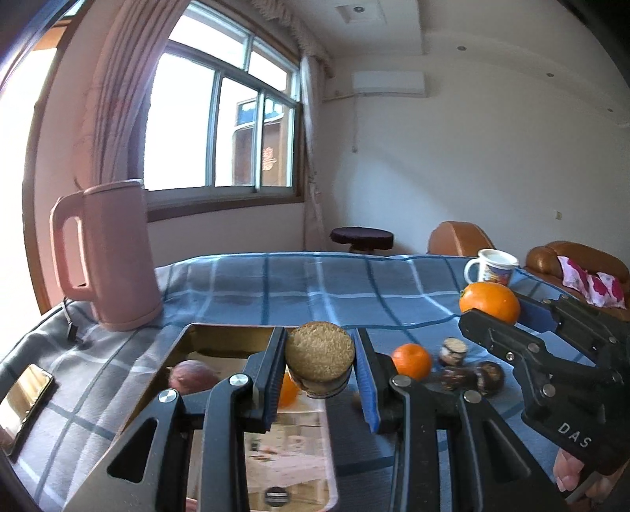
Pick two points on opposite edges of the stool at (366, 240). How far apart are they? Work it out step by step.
True size: about 60.1 cm
Edges: (329, 237), (393, 243)
Size in the image = sqrt((393 - 329)^2 + (243 - 237)^2) = 64 px
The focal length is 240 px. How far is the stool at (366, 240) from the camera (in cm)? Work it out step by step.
Distance from the camera = focal length * true size / size in the image = 240 * 60.1 / 64 = 225.4 cm
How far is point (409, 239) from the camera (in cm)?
249.2
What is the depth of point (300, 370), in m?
0.100
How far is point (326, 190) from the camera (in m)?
2.686
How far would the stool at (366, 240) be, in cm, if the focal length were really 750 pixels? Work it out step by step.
Distance from the camera = focal length * true size / size in the image = 750 * 60.1 / 64 = 704.3 cm
